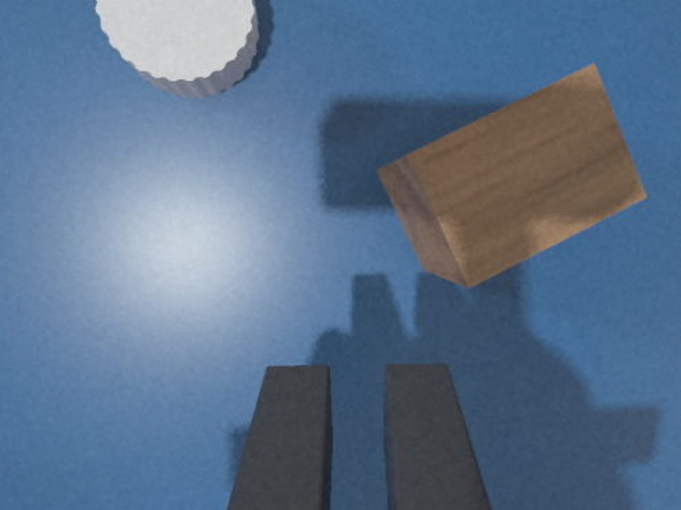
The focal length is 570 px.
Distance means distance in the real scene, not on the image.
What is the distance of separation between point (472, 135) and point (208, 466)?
0.428 feet

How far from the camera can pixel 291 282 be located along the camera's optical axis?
182 mm

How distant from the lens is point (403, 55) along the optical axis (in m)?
0.181

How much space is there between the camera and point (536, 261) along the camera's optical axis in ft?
0.621

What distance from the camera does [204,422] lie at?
7.20 inches

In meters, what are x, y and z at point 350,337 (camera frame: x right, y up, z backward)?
(0.003, -0.027, -0.185)

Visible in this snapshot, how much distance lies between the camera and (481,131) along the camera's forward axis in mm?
136

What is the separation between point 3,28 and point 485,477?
20.4 cm

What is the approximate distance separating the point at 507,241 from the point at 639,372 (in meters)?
0.097

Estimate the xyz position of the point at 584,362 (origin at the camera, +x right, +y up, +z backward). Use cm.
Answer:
(8.4, -3.7, -19.3)

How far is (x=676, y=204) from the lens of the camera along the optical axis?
19.2 cm

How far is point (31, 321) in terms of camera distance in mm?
176

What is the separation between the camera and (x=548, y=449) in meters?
0.194

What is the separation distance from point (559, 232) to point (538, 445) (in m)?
0.091
